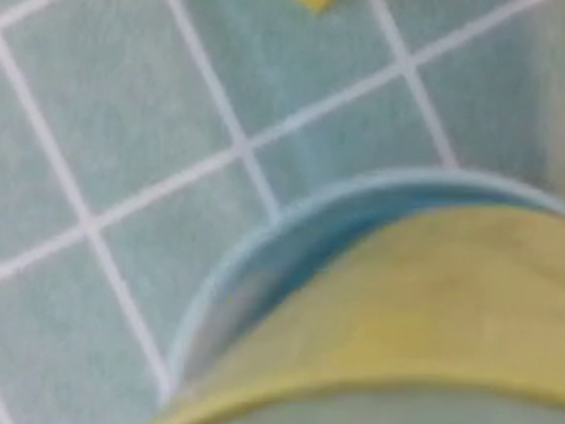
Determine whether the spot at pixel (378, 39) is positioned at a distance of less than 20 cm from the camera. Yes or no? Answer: No
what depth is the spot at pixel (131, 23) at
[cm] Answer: Roughly 29.5 cm.
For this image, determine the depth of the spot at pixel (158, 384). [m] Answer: Close to 0.298 m.
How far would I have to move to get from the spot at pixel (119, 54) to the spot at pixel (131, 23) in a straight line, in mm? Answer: Around 8 mm.
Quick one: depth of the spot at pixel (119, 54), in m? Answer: Estimated at 0.296 m.
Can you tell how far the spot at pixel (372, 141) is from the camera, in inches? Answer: The camera is 11.3 in from the spot at pixel (372, 141).
